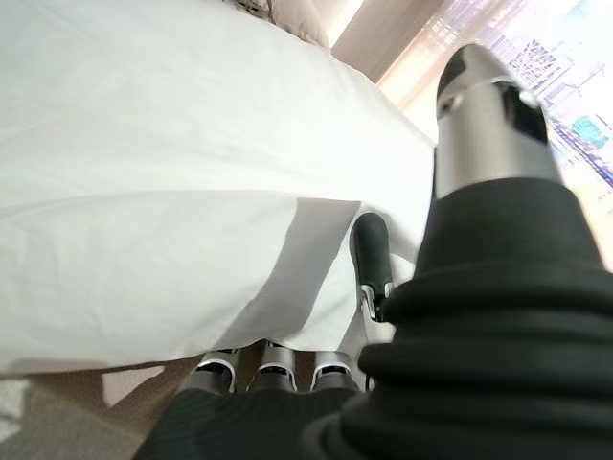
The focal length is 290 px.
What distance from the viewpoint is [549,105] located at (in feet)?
6.74
